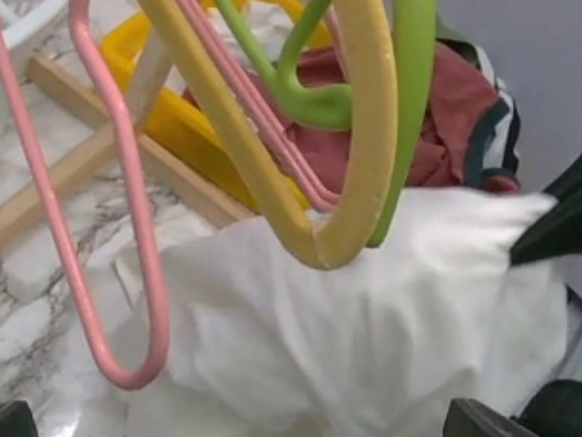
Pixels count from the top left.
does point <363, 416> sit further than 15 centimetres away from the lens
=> Yes
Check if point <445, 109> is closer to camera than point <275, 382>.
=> No
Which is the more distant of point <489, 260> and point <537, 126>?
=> Point <537, 126>
